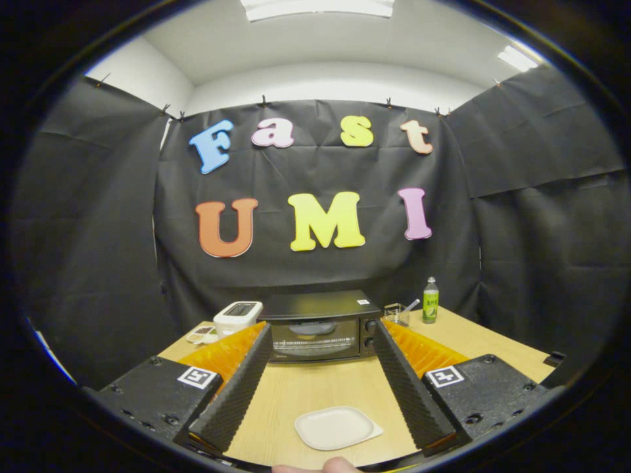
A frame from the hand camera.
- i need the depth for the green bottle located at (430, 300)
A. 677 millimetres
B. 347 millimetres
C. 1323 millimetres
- A. 677 millimetres
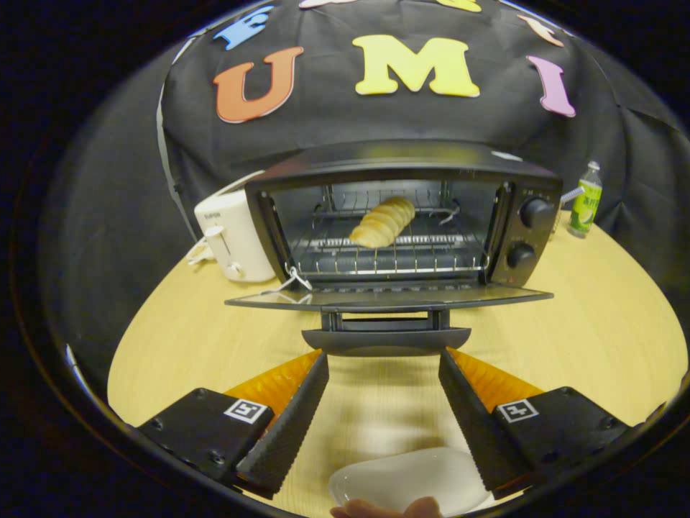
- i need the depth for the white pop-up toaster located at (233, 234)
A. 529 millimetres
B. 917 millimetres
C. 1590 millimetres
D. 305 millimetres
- D. 305 millimetres
